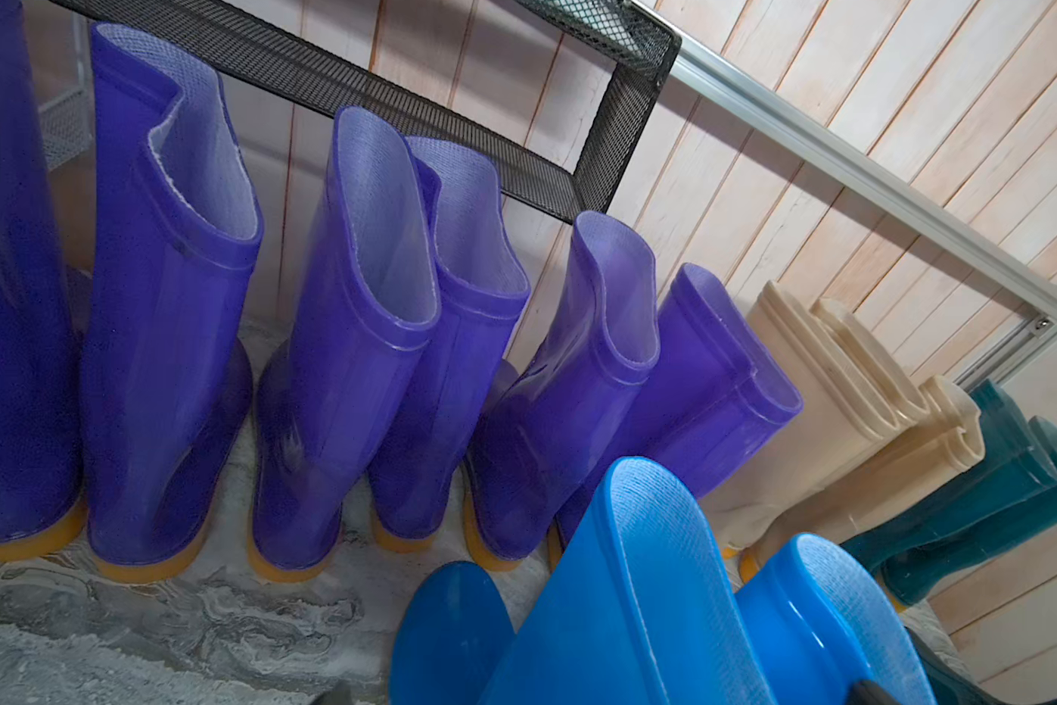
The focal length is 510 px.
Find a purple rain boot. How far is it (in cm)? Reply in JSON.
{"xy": [179, 219], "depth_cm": 18.8}
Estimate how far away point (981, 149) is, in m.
0.56
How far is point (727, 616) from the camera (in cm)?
17.7
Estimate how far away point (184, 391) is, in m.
0.24
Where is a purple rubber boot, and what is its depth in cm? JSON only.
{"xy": [477, 266], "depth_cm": 26.5}
